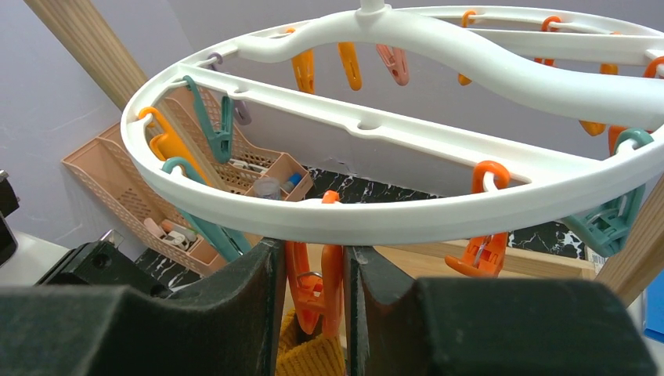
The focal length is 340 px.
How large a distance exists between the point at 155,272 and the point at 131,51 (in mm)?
492

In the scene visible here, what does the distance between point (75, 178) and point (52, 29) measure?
0.478 meters

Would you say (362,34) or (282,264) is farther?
(362,34)

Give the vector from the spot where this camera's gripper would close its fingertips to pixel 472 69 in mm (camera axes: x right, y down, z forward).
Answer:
(79, -80, 23)

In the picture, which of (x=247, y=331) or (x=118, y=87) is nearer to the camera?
(x=247, y=331)

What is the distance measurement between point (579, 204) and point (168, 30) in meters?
0.904

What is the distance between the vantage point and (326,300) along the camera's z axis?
139mm

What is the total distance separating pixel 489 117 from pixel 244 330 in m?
0.603

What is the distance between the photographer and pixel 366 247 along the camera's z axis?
0.110 metres

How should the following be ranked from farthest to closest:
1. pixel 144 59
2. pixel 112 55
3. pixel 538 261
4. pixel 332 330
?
1. pixel 144 59
2. pixel 538 261
3. pixel 112 55
4. pixel 332 330

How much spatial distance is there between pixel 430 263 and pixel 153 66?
74.0 cm

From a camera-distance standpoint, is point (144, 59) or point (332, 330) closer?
point (332, 330)

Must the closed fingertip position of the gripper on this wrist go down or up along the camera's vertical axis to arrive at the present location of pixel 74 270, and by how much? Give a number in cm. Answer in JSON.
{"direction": "down", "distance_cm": 2.0}

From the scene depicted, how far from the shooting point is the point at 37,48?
23.66 inches

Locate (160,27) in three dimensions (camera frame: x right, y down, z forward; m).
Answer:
(-0.394, -0.373, 0.767)

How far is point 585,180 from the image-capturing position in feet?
0.355

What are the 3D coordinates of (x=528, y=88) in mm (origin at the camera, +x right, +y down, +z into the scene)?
(91, -48, 157)

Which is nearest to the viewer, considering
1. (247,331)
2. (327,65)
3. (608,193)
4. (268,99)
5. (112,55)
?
(247,331)

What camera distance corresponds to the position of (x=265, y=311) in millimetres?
90

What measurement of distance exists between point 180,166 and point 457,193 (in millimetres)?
651

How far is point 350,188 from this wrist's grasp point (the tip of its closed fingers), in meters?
0.674

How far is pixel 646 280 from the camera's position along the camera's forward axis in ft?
0.940

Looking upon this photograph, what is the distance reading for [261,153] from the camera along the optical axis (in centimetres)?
86.8

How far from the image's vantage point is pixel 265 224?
12.0cm

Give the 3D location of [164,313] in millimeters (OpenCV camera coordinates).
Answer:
(-21, 15, 42)

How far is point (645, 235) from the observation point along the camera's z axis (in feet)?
0.879

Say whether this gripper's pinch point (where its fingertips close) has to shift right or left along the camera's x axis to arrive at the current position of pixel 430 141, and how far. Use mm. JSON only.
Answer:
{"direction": "right", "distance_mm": 48}
